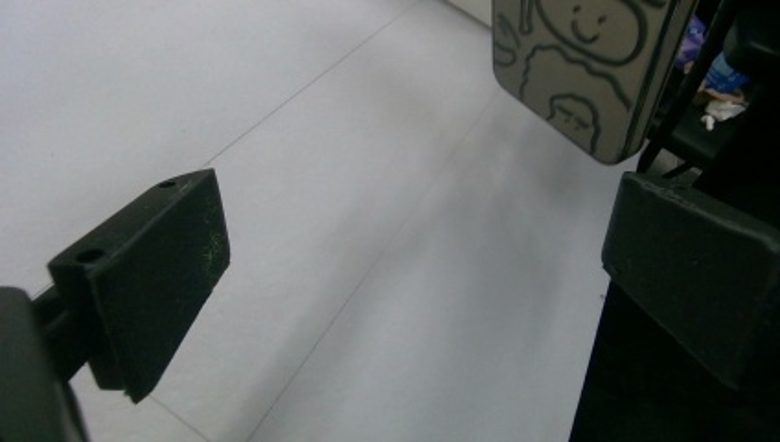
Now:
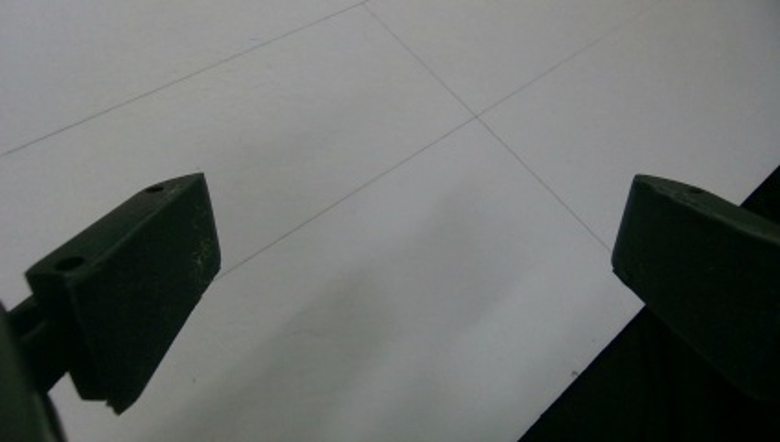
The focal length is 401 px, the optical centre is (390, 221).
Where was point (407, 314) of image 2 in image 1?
out of view
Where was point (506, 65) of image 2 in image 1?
[272, 339]
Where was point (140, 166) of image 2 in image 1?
out of view
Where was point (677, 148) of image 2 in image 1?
[493, 385]
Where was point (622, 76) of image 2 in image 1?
[417, 299]
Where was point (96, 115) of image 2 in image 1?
out of view
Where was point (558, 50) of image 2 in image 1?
[337, 287]
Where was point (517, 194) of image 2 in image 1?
out of view
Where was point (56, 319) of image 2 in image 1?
on the gripper
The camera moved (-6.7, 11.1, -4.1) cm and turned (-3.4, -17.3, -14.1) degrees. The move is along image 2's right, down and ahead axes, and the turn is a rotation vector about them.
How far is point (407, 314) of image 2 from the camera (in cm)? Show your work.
In image 1: out of view, so can't triangulate
Depth ≈ 14.8 cm
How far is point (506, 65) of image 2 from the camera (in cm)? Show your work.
In image 1: (272, 339)
Lens distortion: small
Corrected for the turn = (272, 339) rotated by (3.4, 17.3, 14.1) degrees = (375, 293)
Parallax in y = 293 - 65 = 228 px
Pixels from centre = 293 - 221 = 72 px
Depth = (focal length · move down - pixels from centre · move ahead) / parallax = (401 · 11.1 - 72 · (-4.1)) / 228 = (4451.1 - (-295.2)) / 228 = 4746.3 / 228 = 20.8 cm
